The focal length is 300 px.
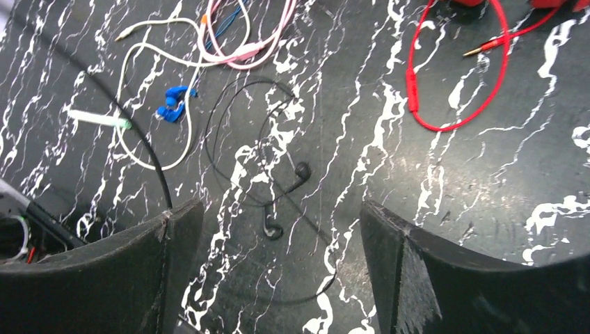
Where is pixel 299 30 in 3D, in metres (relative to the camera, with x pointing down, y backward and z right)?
(-0.159, -0.342, 0.005)

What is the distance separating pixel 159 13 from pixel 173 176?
234 millimetres

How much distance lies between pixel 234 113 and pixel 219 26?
4.64 inches

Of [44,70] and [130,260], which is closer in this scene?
[130,260]

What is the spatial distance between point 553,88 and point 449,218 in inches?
5.48

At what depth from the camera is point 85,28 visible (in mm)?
472

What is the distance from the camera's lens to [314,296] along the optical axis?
0.993 ft

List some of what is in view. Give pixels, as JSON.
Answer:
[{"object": "red cable", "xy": [412, 90]}]

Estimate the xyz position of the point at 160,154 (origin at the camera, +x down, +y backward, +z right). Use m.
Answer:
(-0.021, -0.392, -0.176)

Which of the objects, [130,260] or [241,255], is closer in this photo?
[130,260]

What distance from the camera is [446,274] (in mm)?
67

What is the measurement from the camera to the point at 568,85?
0.250 metres

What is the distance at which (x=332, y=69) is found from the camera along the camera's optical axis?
323mm

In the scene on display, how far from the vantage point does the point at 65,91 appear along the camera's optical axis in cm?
47.2

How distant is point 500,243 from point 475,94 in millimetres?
133

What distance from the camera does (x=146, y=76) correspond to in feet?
1.361

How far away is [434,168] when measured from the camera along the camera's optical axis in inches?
10.97

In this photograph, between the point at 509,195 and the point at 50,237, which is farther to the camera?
the point at 50,237
